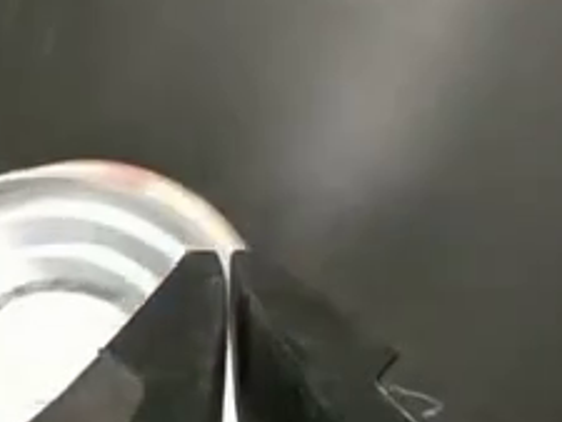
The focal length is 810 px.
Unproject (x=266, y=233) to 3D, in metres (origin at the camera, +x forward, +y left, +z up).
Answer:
(0.227, 0.005, -0.006)

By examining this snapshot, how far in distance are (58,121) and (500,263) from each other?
12.7 centimetres

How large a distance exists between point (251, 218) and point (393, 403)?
0.524 feet

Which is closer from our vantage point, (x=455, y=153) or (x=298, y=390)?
(x=298, y=390)

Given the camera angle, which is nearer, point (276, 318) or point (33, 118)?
point (276, 318)

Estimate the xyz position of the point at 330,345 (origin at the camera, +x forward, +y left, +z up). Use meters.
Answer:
(0.079, -0.004, -0.012)

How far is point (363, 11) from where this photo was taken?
0.731ft

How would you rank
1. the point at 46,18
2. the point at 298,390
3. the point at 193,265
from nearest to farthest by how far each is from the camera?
1. the point at 298,390
2. the point at 193,265
3. the point at 46,18

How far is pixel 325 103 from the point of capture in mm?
225

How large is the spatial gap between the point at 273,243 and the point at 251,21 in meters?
0.061

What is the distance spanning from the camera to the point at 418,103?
22.6cm

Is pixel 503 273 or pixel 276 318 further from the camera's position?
pixel 503 273

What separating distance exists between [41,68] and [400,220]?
0.353 ft

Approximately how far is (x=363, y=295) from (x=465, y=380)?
3.6 cm

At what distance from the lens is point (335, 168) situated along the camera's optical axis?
226mm

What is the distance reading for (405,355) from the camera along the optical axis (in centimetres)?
23.2

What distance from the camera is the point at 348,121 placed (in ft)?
0.739

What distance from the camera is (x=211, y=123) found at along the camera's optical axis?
22.3 centimetres

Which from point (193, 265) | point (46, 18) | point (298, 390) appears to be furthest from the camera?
point (46, 18)

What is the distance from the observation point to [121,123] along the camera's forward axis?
22.0 centimetres

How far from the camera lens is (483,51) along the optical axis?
0.226 meters

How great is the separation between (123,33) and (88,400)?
0.553ft

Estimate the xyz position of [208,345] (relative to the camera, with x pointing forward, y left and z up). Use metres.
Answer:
(0.077, 0.007, -0.012)
